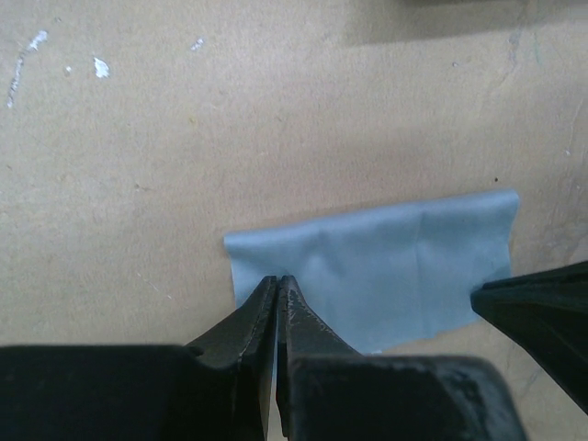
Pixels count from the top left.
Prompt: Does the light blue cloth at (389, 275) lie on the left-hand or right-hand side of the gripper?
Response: Hmm, right.

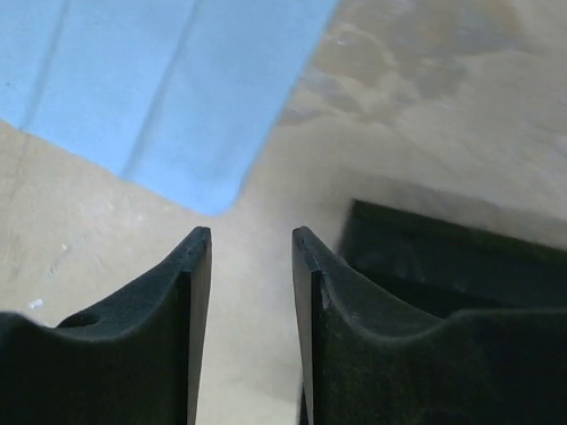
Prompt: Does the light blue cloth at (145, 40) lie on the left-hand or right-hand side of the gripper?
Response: Hmm, left.

